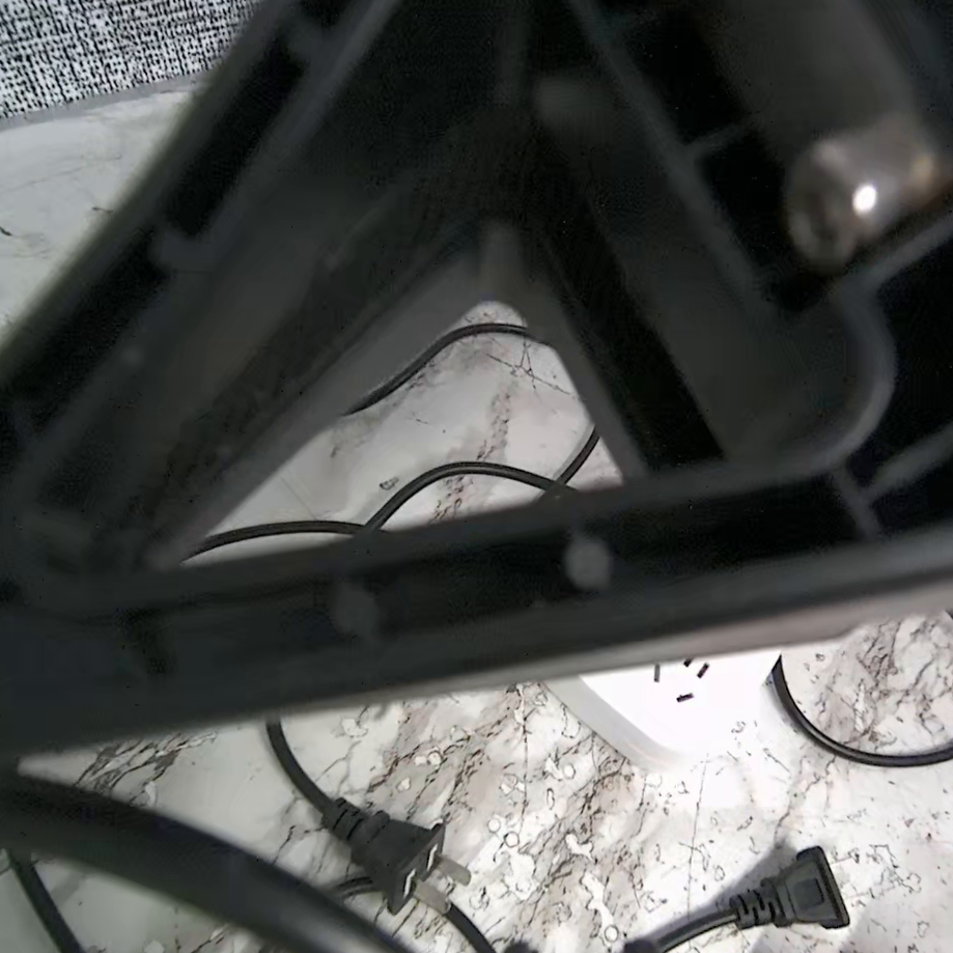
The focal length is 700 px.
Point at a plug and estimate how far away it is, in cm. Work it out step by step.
Position in the image: (796, 896)
Endpoints: (737, 924), (836, 883)
Apparent size = sqrt((836 - 737)^2 + (924 - 883)^2) = 107 px
Real size: about 4.0 cm
Distance = focal length * real size / apparent size = 700 * 4.0 / 107 = 26.2 cm
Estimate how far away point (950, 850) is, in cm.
29.1
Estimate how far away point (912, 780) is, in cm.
30.2
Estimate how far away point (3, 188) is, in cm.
33.5
